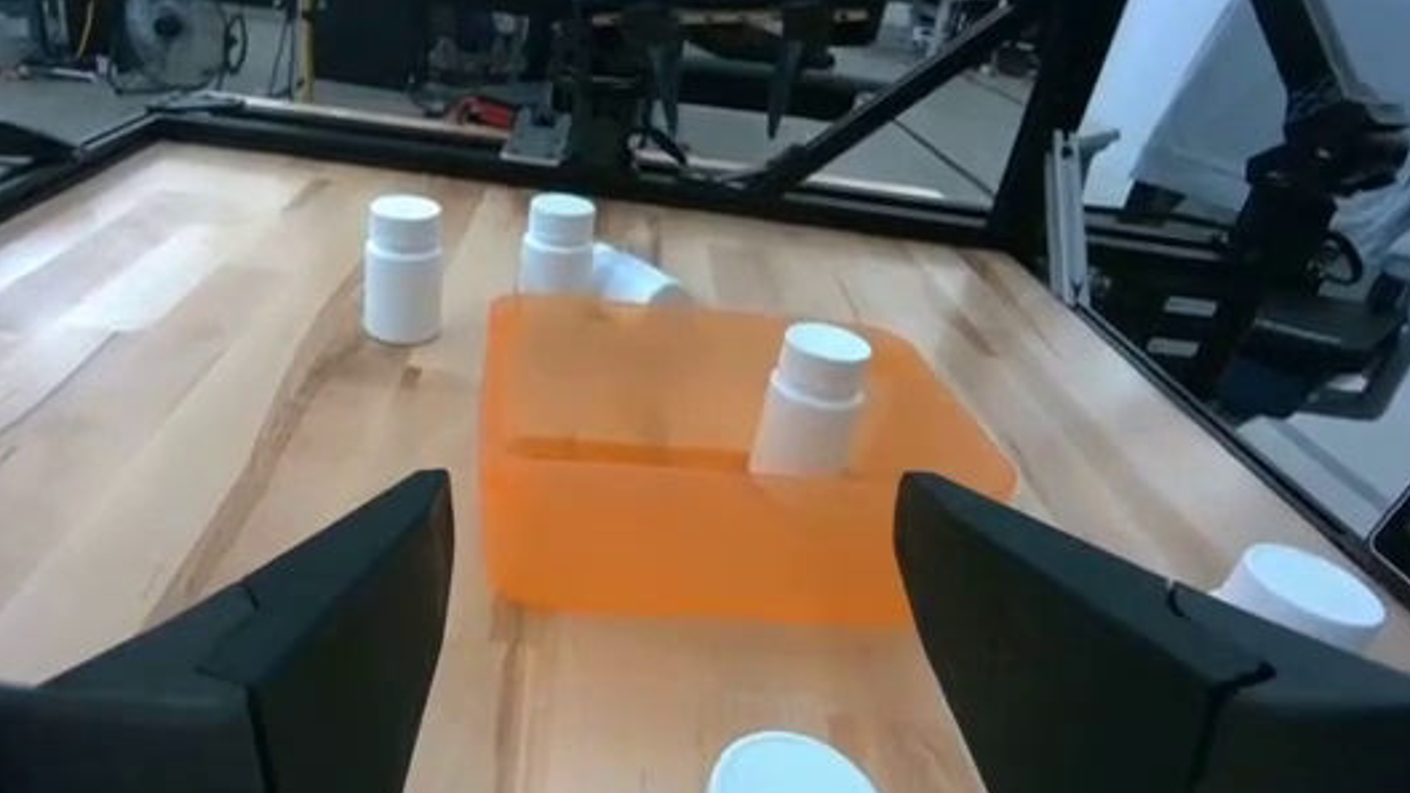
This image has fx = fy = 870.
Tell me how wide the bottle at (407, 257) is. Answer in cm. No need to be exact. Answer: 4 cm
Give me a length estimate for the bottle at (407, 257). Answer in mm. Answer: 74 mm
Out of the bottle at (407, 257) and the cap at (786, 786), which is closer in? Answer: the cap
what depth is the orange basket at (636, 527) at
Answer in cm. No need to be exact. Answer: 28 cm
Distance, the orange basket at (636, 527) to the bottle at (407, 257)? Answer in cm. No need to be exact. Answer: 21 cm
